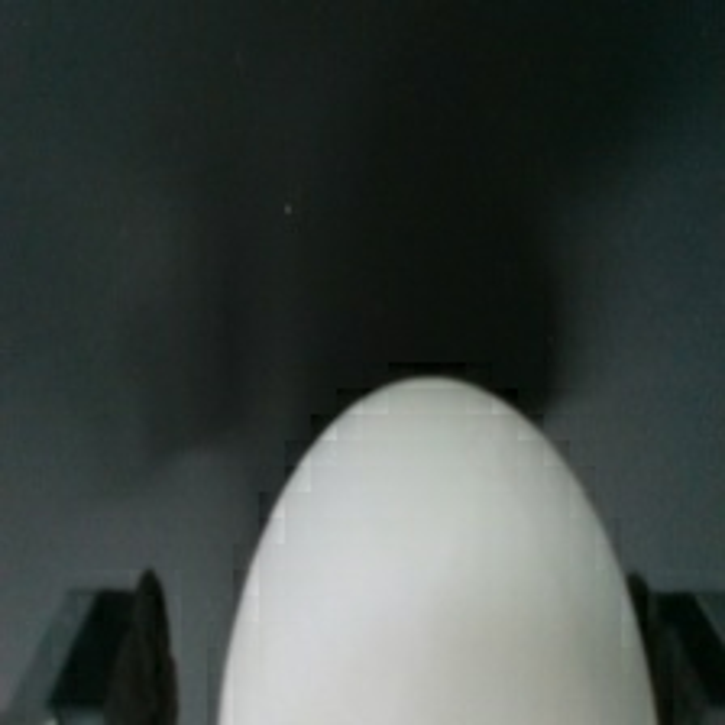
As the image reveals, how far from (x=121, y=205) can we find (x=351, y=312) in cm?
4.1

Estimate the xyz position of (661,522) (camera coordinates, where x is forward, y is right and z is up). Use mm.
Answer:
(113, 65, -21)

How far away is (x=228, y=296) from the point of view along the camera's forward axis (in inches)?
3.64

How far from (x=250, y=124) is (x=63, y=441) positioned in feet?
0.159

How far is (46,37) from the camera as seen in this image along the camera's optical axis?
8.1 cm

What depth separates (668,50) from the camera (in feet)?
0.302

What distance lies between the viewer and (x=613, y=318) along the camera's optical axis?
102mm

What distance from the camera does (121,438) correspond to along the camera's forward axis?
96 mm

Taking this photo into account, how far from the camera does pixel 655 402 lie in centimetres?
10.7

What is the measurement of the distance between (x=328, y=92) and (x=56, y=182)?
46mm

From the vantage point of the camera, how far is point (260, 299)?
0.306 feet

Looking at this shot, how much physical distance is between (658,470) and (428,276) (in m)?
0.058

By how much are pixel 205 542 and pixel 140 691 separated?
27 mm

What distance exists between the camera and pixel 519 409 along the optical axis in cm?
10.4

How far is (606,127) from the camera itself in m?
0.094

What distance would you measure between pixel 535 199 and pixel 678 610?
0.146ft

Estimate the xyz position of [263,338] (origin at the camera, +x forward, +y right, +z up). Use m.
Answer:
(0.095, -0.019, 0.002)

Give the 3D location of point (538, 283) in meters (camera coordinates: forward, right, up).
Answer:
(0.098, 0.033, 0.008)
